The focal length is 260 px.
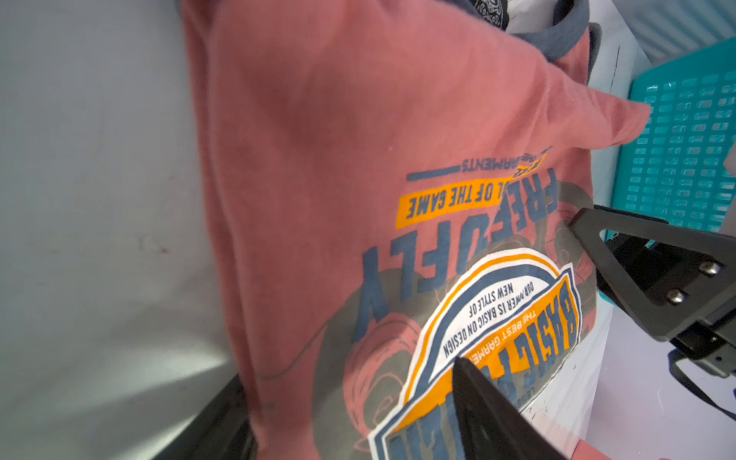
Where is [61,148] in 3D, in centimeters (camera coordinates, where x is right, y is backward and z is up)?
(-6.7, -5.7, 1.6)

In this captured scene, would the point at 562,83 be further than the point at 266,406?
Yes

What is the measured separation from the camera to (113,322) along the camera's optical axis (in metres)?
0.07

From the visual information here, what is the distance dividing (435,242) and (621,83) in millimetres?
328

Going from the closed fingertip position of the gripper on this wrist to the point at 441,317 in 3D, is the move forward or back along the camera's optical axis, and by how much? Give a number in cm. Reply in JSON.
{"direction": "forward", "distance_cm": 2.1}

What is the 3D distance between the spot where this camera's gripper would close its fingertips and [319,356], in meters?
0.02

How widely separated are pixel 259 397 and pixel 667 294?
0.770 ft

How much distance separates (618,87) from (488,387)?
34.8cm

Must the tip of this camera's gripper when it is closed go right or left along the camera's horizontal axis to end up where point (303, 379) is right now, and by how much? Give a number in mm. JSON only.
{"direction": "left", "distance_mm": 19}

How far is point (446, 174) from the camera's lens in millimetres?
99

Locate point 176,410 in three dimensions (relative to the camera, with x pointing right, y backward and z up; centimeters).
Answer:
(-5.8, -7.9, -5.3)

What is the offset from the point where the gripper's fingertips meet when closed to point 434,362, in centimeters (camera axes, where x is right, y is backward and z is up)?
(3.1, -2.1, -0.7)

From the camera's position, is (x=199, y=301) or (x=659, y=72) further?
(x=659, y=72)

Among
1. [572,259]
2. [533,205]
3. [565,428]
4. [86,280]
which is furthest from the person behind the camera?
[565,428]

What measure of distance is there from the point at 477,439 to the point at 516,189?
0.11 metres

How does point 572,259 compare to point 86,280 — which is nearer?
point 86,280

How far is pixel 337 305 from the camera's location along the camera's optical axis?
0.09 meters

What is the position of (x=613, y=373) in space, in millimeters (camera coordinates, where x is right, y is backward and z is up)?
(483, -498, -266)

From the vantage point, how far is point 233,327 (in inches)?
3.14

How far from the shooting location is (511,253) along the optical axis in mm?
144

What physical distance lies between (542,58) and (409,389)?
143mm

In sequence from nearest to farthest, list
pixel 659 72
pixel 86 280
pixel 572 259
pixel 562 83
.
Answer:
pixel 86 280 < pixel 562 83 < pixel 572 259 < pixel 659 72

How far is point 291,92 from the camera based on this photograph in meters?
0.07

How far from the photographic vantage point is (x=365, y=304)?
9.1 cm

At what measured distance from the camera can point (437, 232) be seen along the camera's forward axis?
0.10m

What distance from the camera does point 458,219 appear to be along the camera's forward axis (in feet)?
0.36

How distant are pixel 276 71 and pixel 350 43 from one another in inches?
0.81
